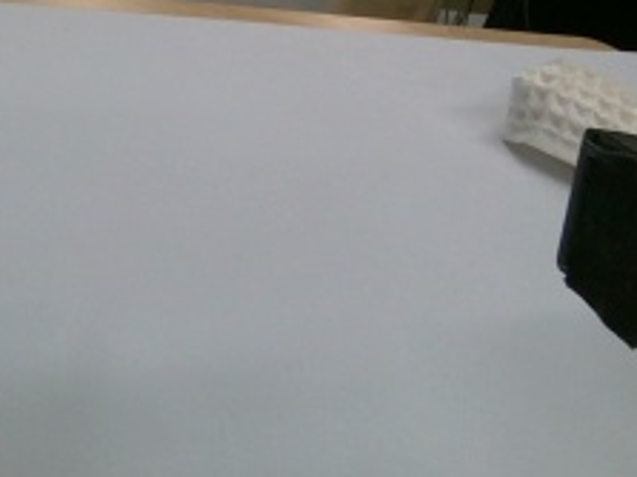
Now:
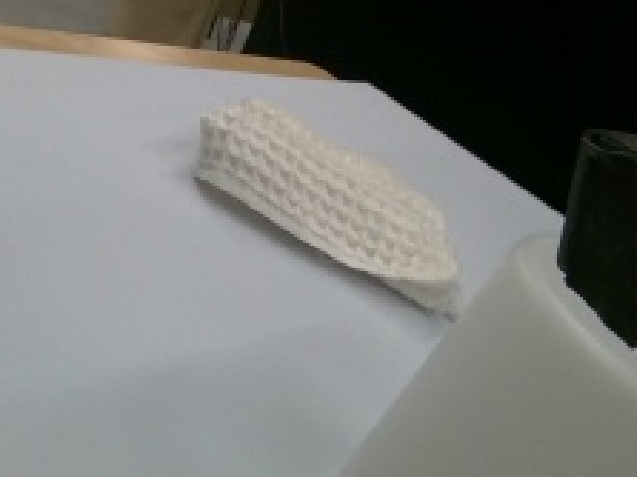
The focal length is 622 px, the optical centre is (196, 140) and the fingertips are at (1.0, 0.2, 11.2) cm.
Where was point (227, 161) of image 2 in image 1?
[548, 121]
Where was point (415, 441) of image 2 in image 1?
out of view
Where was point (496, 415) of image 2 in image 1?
out of view
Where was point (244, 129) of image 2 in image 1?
[566, 88]
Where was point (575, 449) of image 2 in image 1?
out of view
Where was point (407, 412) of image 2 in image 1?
out of view
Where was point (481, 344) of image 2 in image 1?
out of view
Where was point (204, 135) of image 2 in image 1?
[516, 96]
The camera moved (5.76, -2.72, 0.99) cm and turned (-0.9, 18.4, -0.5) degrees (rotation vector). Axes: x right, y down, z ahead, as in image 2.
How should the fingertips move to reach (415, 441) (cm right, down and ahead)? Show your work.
Same point in image 1: out of view, so can't triangulate
Depth ~ 17.8 cm
Right of the camera = (x - centre x) * depth / focal length = (415 - 196) * 17.8 / 622 = 6.3 cm
Down from the camera = (y - centre y) * depth / focal length = (441 - 140) * 17.8 / 622 = 8.6 cm
Offset = (right, down, depth) - fingertips = (6.3, 8.6, 17.8) - (1.0, 0.2, 11.2) = (5.3, 8.4, 6.6) cm
Is that point where the fingertips would close? no
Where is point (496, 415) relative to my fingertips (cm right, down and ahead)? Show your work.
Same point in image 1: out of view, so can't triangulate
Depth ~ 15.7 cm
Right of the camera = (x - centre x) * depth / focal length = (496 - 196) * 15.7 / 622 = 7.6 cm
Down from the camera = (y - centre y) * depth / focal length = (415 - 140) * 15.7 / 622 = 6.9 cm
Offset = (right, down, depth) - fingertips = (7.6, 6.9, 15.7) - (1.0, 0.2, 11.2) = (6.6, 6.7, 4.5) cm
Is that point where the fingertips would close? no
